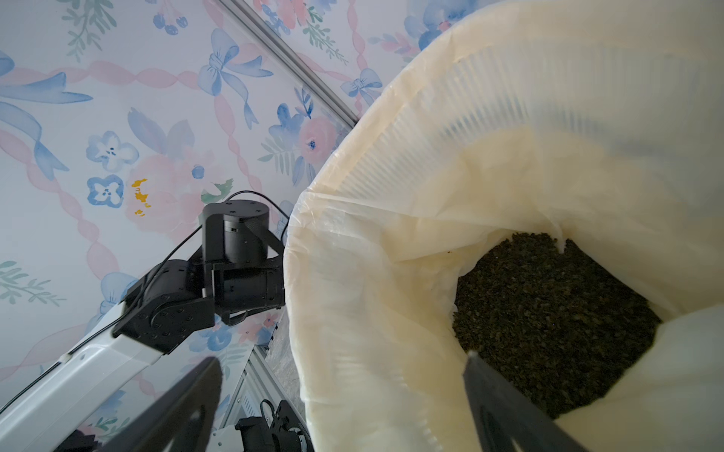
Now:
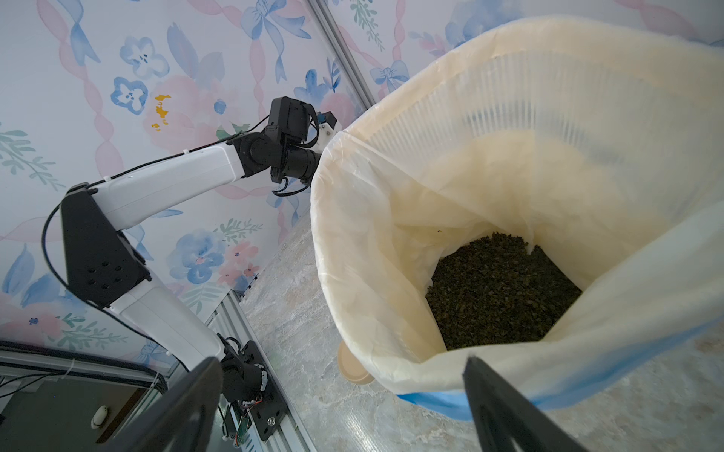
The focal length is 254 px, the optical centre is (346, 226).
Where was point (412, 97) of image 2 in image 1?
[374, 130]
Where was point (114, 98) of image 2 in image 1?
[91, 199]
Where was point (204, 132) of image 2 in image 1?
[188, 201]
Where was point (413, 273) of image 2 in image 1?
[432, 305]
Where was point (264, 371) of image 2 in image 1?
[301, 435]
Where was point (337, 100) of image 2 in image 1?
[315, 124]
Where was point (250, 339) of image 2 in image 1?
[282, 398]
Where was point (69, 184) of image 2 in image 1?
[69, 295]
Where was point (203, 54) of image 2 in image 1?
[168, 127]
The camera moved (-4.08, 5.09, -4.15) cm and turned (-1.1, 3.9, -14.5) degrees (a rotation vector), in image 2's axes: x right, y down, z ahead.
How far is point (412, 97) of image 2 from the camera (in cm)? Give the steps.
Same point in image 1: (374, 130)
Lens distortion: small, but non-square pixels can throw off triangulation
Depth ~ 27.0 cm
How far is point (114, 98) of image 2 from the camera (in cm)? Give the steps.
Same point in image 1: (91, 199)
Lens distortion: small, but non-square pixels can throw off triangulation
Depth ~ 49.4 cm
